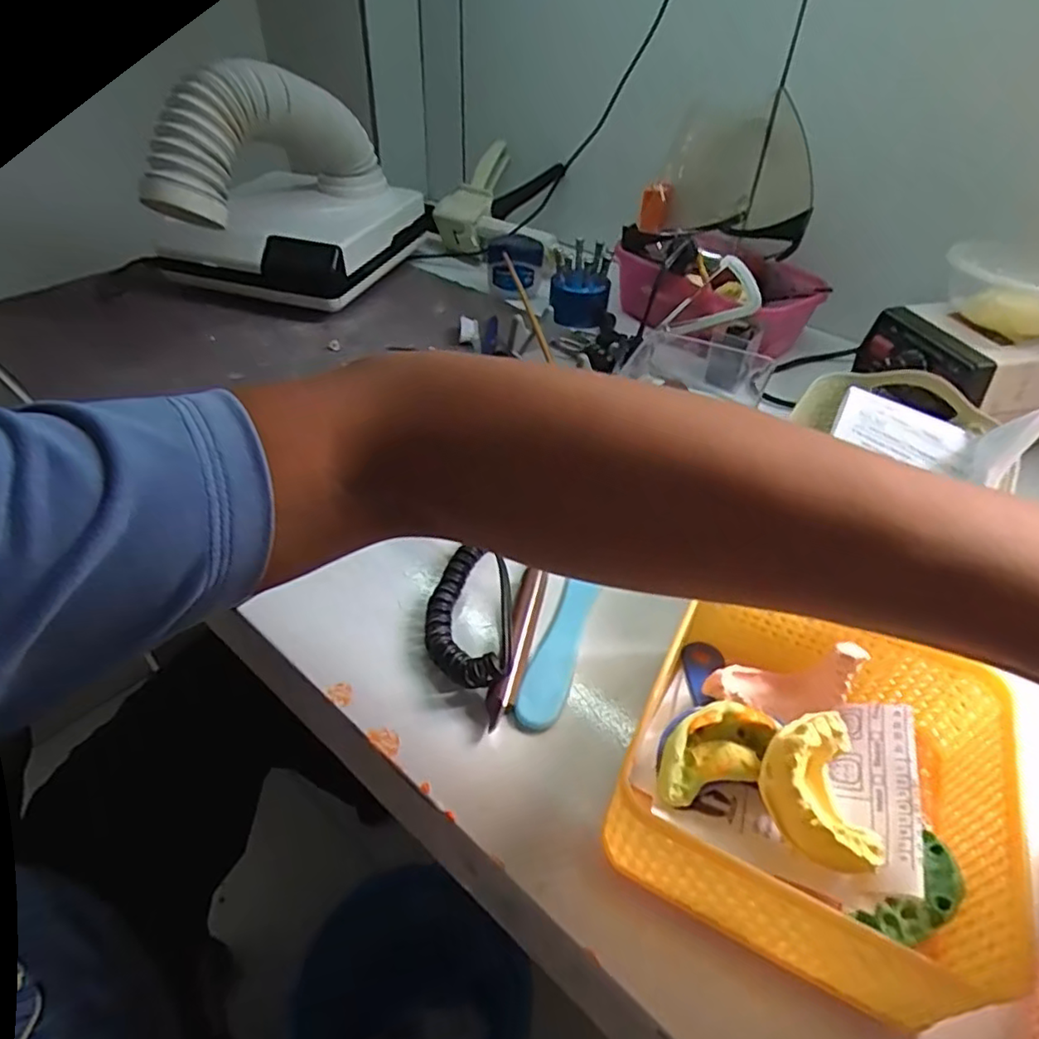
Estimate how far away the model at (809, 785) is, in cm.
24.2
